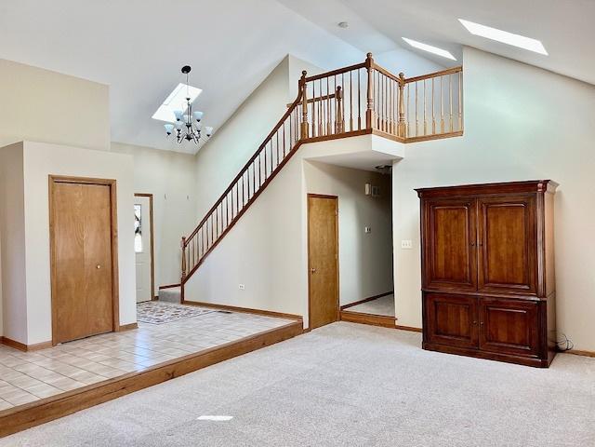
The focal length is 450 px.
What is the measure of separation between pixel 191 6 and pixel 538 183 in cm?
500

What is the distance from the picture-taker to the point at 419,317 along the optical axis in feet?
21.0

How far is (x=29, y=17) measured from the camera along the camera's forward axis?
17.1 feet

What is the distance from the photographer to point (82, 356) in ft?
15.9

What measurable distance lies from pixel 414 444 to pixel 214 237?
6.04 m

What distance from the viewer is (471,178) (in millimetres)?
5992

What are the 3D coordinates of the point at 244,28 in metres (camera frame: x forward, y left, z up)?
(7.13, 0.85, 3.09)

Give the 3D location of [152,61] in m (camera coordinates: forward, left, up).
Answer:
(6.82, 2.21, 2.45)

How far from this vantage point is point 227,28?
274 inches

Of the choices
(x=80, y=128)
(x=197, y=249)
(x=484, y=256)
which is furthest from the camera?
(x=197, y=249)

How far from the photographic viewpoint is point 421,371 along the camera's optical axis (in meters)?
4.79

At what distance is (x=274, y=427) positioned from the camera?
11.4 feet

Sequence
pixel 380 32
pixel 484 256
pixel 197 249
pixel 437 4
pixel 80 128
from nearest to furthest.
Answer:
pixel 437 4 < pixel 484 256 < pixel 80 128 < pixel 380 32 < pixel 197 249

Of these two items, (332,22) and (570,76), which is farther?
(332,22)

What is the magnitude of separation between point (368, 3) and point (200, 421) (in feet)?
17.2

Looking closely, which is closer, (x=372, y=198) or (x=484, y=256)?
(x=484, y=256)

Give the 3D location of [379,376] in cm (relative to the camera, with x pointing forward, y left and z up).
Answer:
(462, -85, -157)

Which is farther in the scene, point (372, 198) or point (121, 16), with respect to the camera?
point (372, 198)

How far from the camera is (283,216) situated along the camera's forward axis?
679cm

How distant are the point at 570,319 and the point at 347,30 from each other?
18.6ft

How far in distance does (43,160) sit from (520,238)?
548cm

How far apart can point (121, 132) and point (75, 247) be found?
330 centimetres

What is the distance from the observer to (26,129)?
18.5ft
